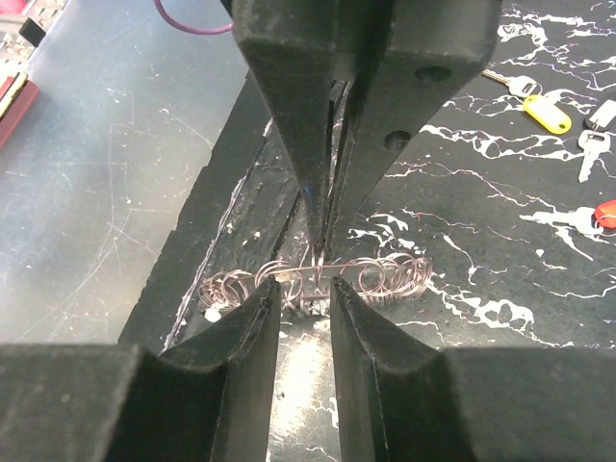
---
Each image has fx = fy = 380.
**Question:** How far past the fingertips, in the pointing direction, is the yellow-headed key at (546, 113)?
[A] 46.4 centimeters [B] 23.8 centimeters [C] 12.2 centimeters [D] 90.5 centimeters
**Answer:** B

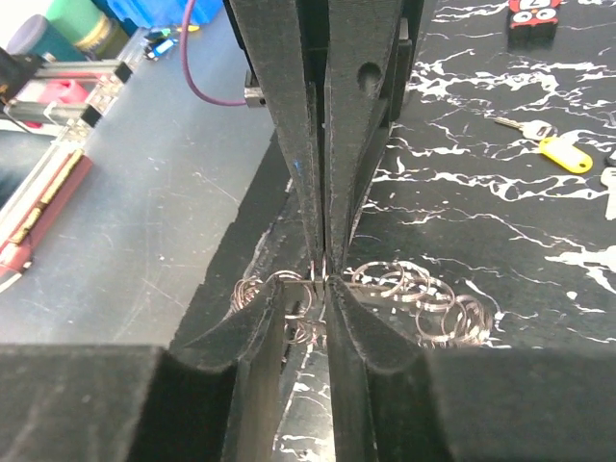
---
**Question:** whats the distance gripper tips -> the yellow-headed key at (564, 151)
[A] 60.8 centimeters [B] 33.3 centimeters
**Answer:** B

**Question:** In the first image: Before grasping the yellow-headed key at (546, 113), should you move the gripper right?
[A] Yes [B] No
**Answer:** A

